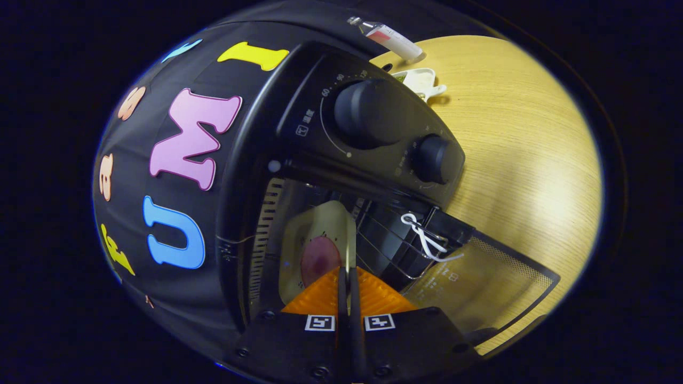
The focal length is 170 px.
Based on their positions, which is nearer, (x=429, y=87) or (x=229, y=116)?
(x=429, y=87)

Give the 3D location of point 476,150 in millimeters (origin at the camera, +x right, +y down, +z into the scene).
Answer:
(151, -65, 152)

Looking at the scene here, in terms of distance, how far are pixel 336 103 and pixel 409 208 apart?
0.10 m

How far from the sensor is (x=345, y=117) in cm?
6.5

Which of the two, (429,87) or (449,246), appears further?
(429,87)

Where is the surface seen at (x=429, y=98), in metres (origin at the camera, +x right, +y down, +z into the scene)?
(0.132, -0.184, 0.209)

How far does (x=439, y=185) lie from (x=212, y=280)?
848mm

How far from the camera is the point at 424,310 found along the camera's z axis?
6.2cm

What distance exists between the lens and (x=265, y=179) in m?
0.07

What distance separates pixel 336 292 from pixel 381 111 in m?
0.12

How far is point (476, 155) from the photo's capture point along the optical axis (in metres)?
0.15

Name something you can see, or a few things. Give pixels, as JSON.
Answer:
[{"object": "wooden counter", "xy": [522, 160]}, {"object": "pale plate", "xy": [320, 224]}]

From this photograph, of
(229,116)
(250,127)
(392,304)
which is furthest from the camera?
(229,116)

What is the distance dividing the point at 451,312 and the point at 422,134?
209 millimetres

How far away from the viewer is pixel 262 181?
68 millimetres

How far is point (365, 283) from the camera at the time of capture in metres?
0.11

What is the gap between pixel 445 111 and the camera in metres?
0.19

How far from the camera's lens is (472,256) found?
0.14 meters
